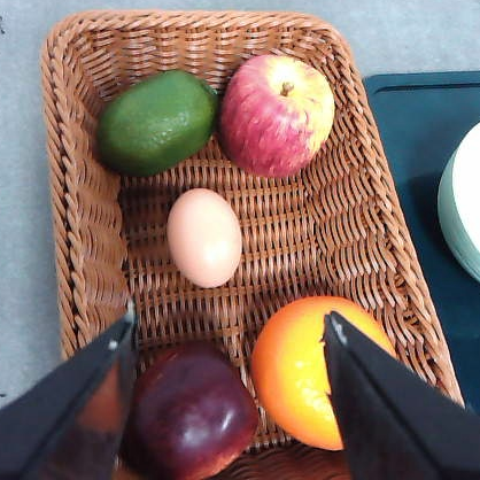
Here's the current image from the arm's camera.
Q: Looking through the camera, how would the apple at column 276, row 118 have to move, left/right, up/down and forward/back, to end up at the basket at column 325, row 232?
A) 4 cm to the left, then 7 cm down, then 5 cm forward
B) 4 cm to the left, then 7 cm up, then 5 cm forward
C) 4 cm to the right, then 7 cm up, then 5 cm forward
D) 4 cm to the right, then 7 cm down, then 5 cm forward
A: D)
Q: Based on the photo, is the green fruit at column 159, row 123 narrow enough to grip with fingers that open to 2 cm?
A) No
B) Yes
A: A)
Q: which way does the egg need to move to get to the basket at column 325, row 232? left or right?
A) left
B) right
A: B)
Q: Direction check: does moving the green fruit at column 159, row 123 to the basket at column 325, row 232 mean going left or right in the image?
A) right
B) left
A: A)
